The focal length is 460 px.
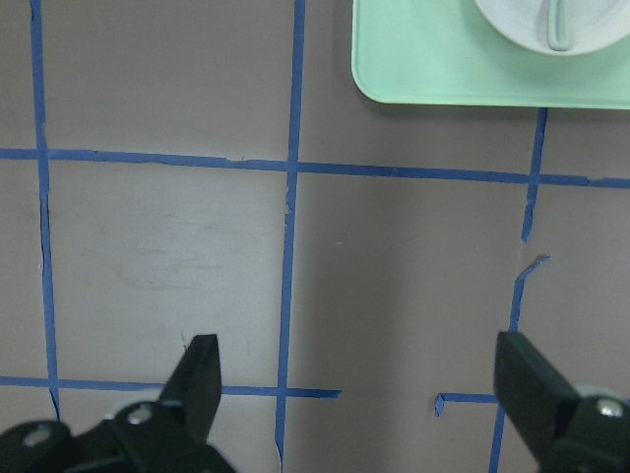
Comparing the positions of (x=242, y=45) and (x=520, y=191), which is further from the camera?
(x=520, y=191)

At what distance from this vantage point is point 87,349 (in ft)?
1.56

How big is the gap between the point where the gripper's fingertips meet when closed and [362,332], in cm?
32.9

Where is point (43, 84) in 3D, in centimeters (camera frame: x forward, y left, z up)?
(42.7, 26.0, 14.0)

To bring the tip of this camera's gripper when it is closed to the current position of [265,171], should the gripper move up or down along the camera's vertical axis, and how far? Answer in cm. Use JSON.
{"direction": "up", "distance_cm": 10.0}

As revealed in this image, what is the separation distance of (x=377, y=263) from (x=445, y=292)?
77mm

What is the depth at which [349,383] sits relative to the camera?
491 mm

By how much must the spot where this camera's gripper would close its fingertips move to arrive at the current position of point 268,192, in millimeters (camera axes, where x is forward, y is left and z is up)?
(292, 65, 80)

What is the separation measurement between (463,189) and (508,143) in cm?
6.1

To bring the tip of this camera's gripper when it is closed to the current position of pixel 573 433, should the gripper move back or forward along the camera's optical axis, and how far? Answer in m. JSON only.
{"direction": "back", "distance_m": 0.067}

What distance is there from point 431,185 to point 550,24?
6.97 inches

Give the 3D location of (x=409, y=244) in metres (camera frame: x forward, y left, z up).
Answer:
(0.464, -0.088, -0.010)

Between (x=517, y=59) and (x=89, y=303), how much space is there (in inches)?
18.93

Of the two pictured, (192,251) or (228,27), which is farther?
(192,251)

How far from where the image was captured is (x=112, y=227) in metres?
0.45

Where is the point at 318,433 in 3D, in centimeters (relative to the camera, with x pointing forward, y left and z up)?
(50.1, 0.5, -21.6)

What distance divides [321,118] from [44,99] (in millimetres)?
260

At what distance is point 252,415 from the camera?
49.6 centimetres

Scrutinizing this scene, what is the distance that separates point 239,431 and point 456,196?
0.34m

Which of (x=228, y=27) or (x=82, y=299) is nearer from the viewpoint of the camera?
(x=228, y=27)

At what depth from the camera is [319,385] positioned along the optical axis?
0.49m

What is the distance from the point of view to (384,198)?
17.89 inches

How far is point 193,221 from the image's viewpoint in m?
0.45

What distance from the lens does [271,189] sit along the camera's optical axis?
1.478ft

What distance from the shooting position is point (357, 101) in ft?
1.43
